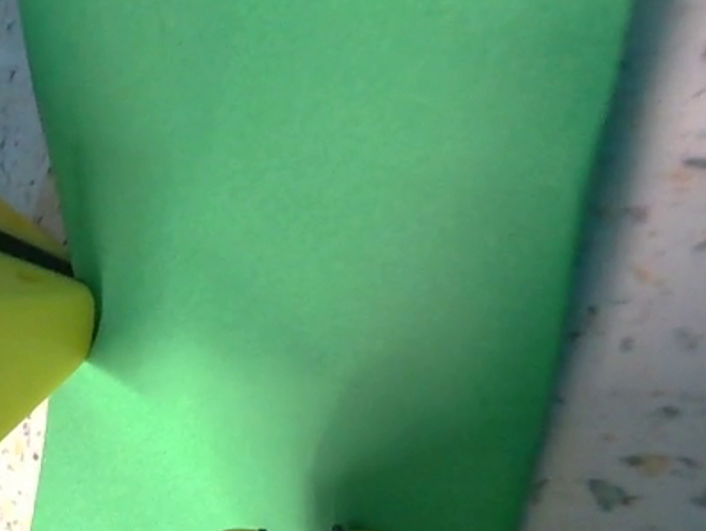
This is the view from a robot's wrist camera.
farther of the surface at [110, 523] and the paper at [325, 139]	surface at [110, 523]
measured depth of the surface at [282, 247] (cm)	10
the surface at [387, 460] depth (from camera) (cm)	9
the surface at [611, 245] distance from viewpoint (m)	0.07
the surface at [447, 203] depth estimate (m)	0.08
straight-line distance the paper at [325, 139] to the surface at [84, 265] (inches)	2
